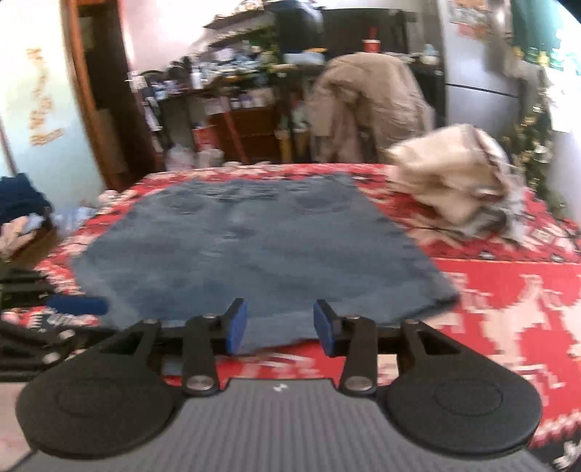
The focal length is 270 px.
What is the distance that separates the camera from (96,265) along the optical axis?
0.332 metres

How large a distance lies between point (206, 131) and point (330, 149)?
3.892ft

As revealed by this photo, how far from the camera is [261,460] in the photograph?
0.112ft

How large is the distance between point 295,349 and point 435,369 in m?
0.167

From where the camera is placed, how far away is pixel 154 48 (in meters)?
1.871

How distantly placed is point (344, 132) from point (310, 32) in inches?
32.60

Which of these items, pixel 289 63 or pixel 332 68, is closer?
pixel 332 68

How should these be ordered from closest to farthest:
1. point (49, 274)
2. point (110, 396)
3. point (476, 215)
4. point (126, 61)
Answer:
point (110, 396) < point (476, 215) < point (49, 274) < point (126, 61)

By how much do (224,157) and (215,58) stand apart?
830 millimetres

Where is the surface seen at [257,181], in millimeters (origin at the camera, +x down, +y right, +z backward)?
(-102, -38, -475)

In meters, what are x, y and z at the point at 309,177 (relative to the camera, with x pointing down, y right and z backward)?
(-0.105, 0.053, -0.451)

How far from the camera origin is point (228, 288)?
0.265m

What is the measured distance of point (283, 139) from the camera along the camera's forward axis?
1722 millimetres

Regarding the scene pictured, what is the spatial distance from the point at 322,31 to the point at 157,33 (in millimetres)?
1539

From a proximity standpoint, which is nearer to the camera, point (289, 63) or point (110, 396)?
point (110, 396)

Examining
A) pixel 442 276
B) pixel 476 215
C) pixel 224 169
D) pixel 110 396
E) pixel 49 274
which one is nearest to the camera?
pixel 110 396

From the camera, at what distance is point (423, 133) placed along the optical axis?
0.923 meters

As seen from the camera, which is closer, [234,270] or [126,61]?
[234,270]

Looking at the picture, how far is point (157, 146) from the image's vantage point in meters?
1.985

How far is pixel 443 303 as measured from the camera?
8.39 inches

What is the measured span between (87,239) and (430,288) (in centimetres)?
54.4

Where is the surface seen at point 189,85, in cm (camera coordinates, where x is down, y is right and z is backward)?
(-119.5, -70.0, -178.6)

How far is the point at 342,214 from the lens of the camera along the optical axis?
1.133ft
